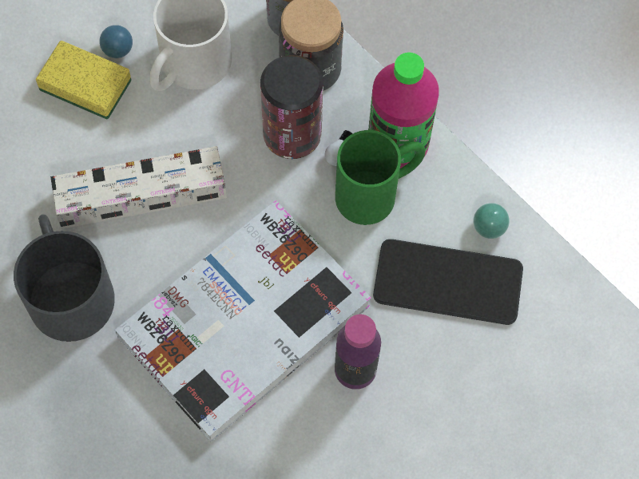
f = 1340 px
Q1. What's the depth to the mug at column 371, row 167, in metres? Round it.
A1. Approx. 1.5 metres

Q2. Estimate how far from the lens the jar at column 313, row 36 is. Answer in metres. Round it.
A2. Approx. 1.4 metres

Q3. Let me know the depth of pixel column 383, row 392. Answer in metres. Round it.
A3. Approx. 1.4 metres

Q4. In this picture, how far from the camera is the ball at column 491, row 220, in metres? Round it.
A4. Approx. 1.4 metres

